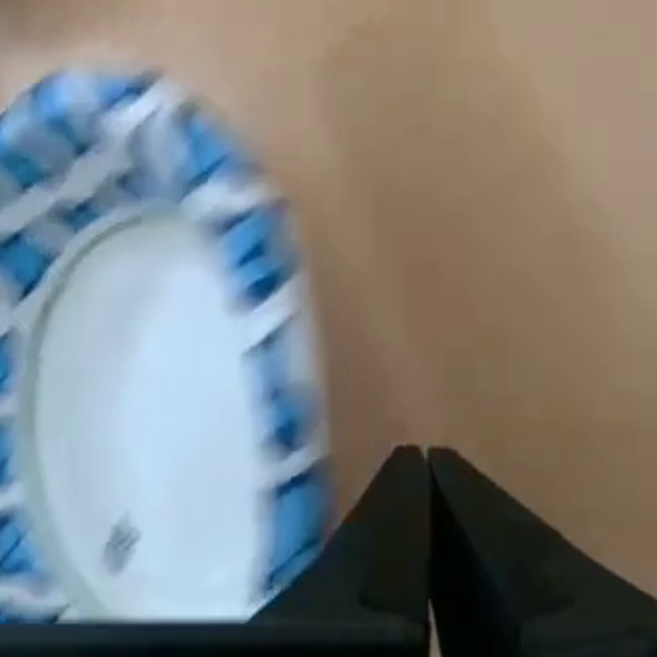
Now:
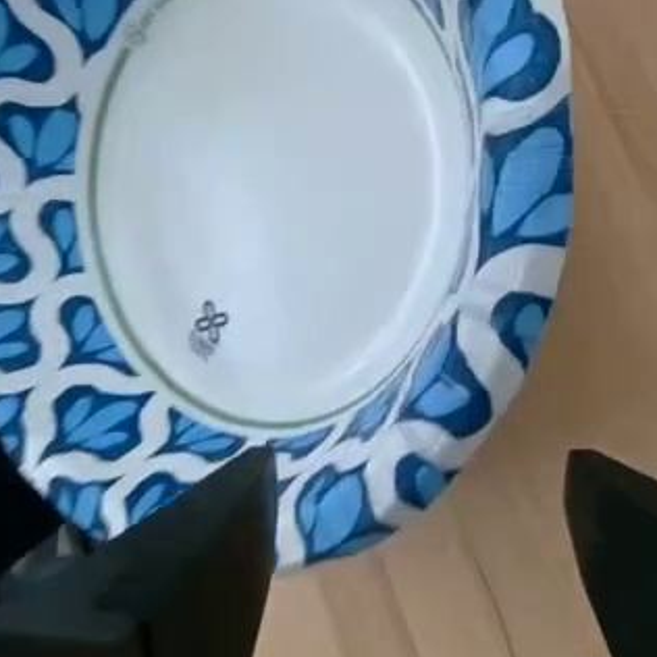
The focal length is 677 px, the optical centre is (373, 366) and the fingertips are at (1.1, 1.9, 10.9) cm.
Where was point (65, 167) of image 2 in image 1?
[2, 389]
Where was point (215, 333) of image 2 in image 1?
[125, 552]
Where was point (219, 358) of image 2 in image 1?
[127, 574]
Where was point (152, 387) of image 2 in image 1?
[68, 597]
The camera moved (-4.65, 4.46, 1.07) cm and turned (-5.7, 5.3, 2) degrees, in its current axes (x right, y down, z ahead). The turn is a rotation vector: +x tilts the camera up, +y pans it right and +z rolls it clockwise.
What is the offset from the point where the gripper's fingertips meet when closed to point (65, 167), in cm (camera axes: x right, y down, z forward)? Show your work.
In image 1: (2, 389)
Lens distortion: small
Without the rotation = (2, 389) rotated by (5.7, -5.3, -2) degrees = (-84, 336)
Parallax in y = 336 - 167 = 169 px
Pixels from centre = 336 - 366 = -30 px
Depth = (focal length * move down - pixels from centre * move ahead) / parallax = (677 * 4.46 - (-30) * 1.07) / 169 = (3019.42 - (-32.1)) / 169 = 3051.52 / 169 = 18.1 cm
Right of the camera = (x - centre x) * depth / focal length = (65 - 373) * 18.1 / 677 = -8.2 cm
Down from the camera = (y - centre y) * depth / focal length = (167 - 366) * 18.1 / 677 = -5.3 cm
From the fingertips = (right, down, depth) - fingertips = (-8.2, -5.3, 18.1) - (1.1, 1.9, 10.9) = (-9.3, -7.2, 7.2) cm
Between the fingers? no
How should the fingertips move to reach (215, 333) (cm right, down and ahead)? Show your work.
In image 1: (125, 552)
Lens distortion: small
Without the rotation = (125, 552) rotated by (5.7, -5.3, -2) degrees = (64, 497)
Parallax in y = 497 - 333 = 164 px
Pixels from centre = 497 - 366 = 131 px
Depth = (focal length * move down - pixels from centre * move ahead) / parallax = (677 * 4.46 - 131 * 1.07) / 164 = (3019.42 - 140.17) / 164 = 2879.25 / 164 = 17.6 cm
Right of the camera = (x - centre x) * depth / focal length = (215 - 373) * 17.6 / 677 = -4.1 cm
Down from the camera = (y - centre y) * depth / focal length = (333 - 366) * 17.6 / 677 = -0.9 cm
From the fingertips = (right, down, depth) - fingertips = (-4.1, -0.9, 17.6) - (1.1, 1.9, 10.9) = (-5.2, -2.8, 6.7) cm
Between the fingers? no
